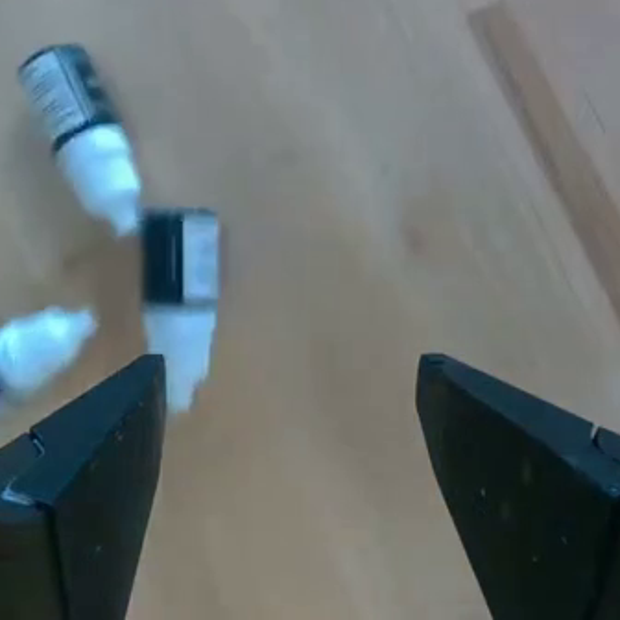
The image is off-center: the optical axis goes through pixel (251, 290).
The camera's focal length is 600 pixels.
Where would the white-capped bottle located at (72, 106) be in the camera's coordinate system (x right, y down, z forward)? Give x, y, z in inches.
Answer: [-1.7, -1.8, 5.9]
